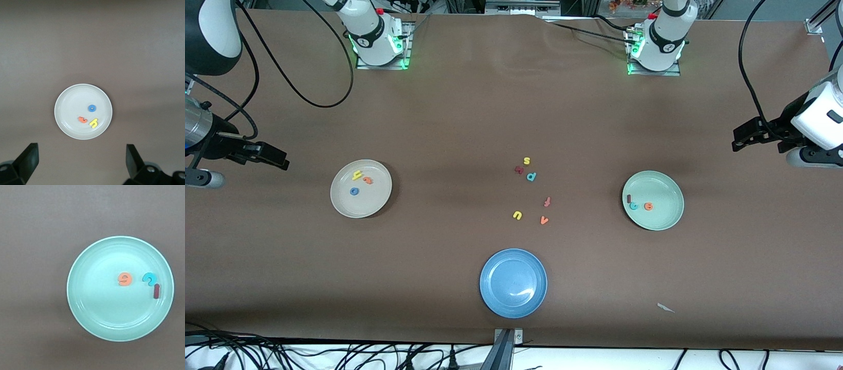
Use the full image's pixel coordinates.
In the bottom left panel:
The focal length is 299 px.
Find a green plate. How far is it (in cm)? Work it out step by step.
Location: (99, 309)
Edge pixels: (82, 251), (157, 326)
Apparent size = sqrt((157 - 82)**2 + (326 - 251)**2) = 106 px
Physical size ~ 19.8 cm
Depth = focal length * physical size / apparent size = 299 * 19.8 / 106 = 55.9 cm
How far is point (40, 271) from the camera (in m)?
0.568
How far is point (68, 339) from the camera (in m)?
0.588
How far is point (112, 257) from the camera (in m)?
0.557
